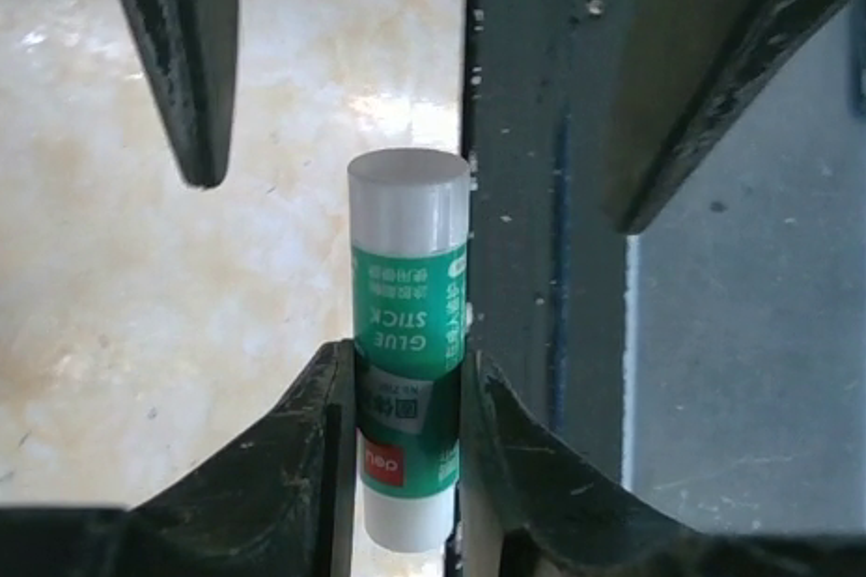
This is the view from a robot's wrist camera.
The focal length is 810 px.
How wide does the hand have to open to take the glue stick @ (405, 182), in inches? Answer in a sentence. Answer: Edge to edge, the glue stick @ (405, 182) spans 0.7 inches.
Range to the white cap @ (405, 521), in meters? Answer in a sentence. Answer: The camera sees the white cap @ (405, 521) at a depth of 0.145 meters.
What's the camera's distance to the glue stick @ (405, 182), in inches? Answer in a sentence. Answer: The distance between the lens and the glue stick @ (405, 182) is 4.8 inches.
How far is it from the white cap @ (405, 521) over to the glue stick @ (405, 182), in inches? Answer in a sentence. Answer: The white cap @ (405, 521) and the glue stick @ (405, 182) sit about 2.5 inches from each other.
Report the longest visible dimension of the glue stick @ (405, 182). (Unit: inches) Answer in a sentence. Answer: End to end, the glue stick @ (405, 182) spans about 2.9 inches.
